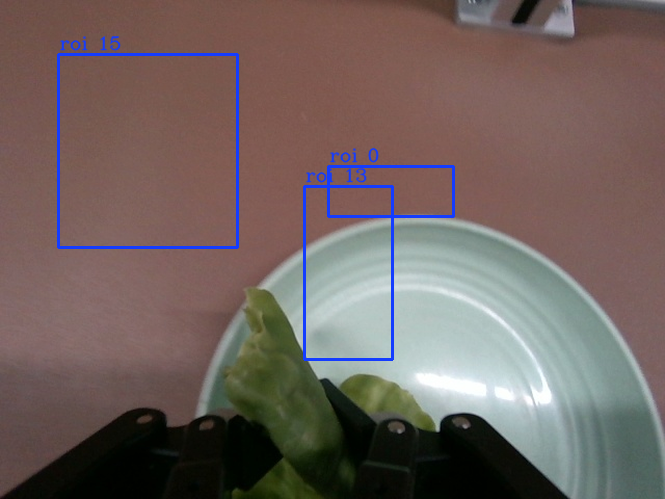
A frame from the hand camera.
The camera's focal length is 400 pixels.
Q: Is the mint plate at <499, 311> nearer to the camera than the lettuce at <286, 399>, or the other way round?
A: lettuce
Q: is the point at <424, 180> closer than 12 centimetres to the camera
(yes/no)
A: No
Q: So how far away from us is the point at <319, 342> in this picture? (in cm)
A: 18.2
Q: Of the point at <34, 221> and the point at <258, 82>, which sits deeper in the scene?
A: point at <258, 82>
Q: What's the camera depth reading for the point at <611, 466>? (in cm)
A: 17.2
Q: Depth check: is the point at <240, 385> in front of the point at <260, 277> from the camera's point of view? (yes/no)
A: Yes
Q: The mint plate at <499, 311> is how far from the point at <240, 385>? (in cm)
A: 13.5
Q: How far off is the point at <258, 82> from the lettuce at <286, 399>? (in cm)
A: 18.8
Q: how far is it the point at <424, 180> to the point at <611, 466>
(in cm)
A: 15.6
